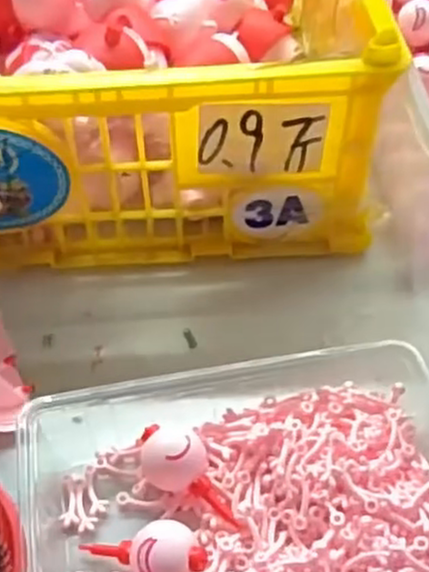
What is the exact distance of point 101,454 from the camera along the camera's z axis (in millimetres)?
391

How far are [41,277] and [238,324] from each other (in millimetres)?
144

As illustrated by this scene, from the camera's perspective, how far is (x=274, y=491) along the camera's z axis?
0.363m

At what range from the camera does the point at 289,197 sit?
1.601ft

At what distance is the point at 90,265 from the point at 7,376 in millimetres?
112

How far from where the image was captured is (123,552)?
336mm

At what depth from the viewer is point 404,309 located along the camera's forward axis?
47.8cm

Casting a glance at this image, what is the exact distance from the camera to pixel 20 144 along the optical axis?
0.435 m

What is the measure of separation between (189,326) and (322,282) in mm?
103

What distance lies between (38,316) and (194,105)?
0.170 meters

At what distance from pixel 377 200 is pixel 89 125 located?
21.6 centimetres

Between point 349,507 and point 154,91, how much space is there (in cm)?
25.5

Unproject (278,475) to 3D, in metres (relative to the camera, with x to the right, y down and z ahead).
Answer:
(0.034, 0.100, 0.362)

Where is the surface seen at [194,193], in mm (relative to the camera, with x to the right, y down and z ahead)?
(-13, -59, 482)

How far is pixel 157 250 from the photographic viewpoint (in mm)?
507

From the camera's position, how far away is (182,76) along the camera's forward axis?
1.362 feet

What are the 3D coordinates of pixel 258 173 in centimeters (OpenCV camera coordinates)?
(2.8, -7.0, 46.5)

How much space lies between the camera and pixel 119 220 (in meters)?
0.488
